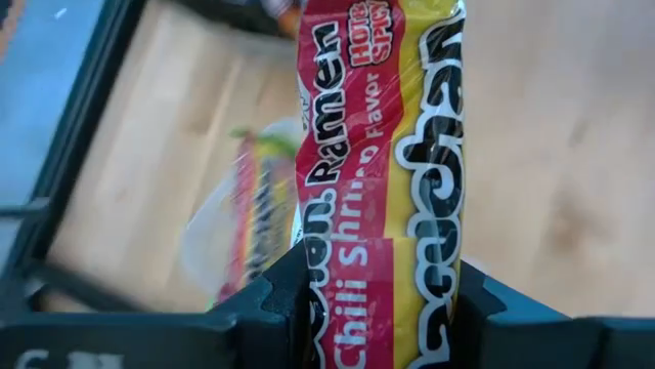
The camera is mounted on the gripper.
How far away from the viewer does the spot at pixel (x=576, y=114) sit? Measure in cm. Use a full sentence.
The distance between the lens and the spot at pixel (x=576, y=114) is 28.8 cm.
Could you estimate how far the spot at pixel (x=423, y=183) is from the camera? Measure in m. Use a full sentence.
The spot at pixel (x=423, y=183) is at a depth of 0.067 m.
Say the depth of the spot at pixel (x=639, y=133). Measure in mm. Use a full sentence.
The z-distance from the camera to the spot at pixel (x=639, y=133) is 276 mm.
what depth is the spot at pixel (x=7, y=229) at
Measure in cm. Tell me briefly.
The depth of the spot at pixel (x=7, y=229) is 36.5 cm.
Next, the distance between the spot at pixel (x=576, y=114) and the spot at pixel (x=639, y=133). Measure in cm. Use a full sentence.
As the crow flies, the spot at pixel (x=576, y=114) to the spot at pixel (x=639, y=133) is 4.9 cm.
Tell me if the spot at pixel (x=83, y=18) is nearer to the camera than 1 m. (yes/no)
Yes.
